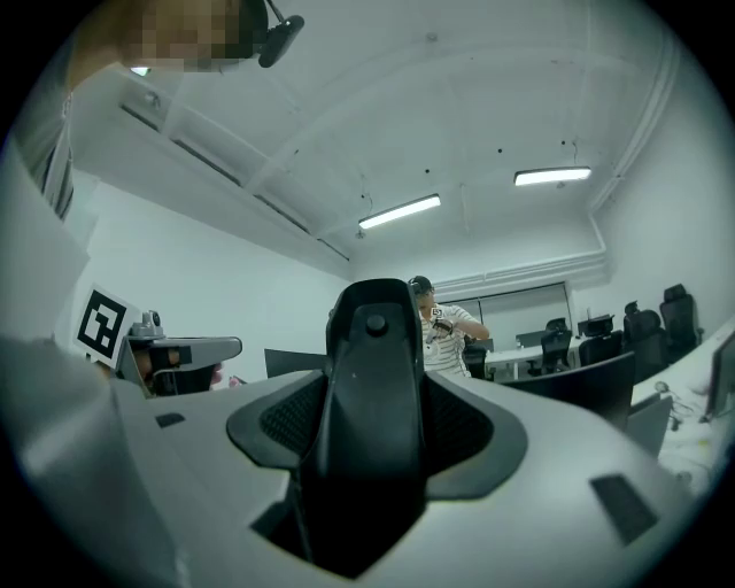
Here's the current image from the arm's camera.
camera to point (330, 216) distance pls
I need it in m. 3.12 m
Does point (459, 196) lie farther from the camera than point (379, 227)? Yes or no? no
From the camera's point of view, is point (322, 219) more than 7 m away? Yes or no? no
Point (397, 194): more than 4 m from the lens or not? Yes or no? no
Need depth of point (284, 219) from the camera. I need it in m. 2.74 m
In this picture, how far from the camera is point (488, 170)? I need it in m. 1.89 m
